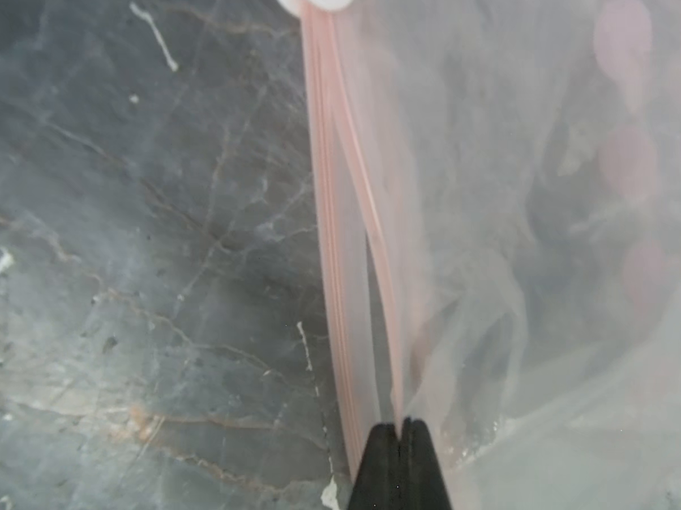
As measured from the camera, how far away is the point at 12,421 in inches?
4.04

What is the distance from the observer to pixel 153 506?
0.115 meters

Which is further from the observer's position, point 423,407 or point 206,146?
point 423,407

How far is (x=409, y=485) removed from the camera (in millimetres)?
75

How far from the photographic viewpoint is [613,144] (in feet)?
0.388

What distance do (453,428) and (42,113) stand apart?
14.1cm

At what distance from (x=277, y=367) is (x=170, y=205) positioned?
0.050 metres

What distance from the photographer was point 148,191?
0.099 metres

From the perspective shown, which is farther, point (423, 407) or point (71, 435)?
point (423, 407)

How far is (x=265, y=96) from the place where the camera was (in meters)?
0.101

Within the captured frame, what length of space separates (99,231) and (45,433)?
0.154 feet

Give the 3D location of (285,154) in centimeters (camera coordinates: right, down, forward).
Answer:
(-1.4, -2.6, 10.5)

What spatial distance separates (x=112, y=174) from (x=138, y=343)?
0.129ft

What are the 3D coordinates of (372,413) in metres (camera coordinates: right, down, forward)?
(0.011, 0.046, 0.123)

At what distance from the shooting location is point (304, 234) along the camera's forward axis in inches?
4.35

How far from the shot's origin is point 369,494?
7.3cm

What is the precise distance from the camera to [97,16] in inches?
3.55

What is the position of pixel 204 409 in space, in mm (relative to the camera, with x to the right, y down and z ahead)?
(-36, 39, 113)

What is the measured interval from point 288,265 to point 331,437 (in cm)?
5.4

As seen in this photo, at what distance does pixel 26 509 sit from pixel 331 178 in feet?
0.342

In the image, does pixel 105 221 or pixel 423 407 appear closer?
pixel 105 221
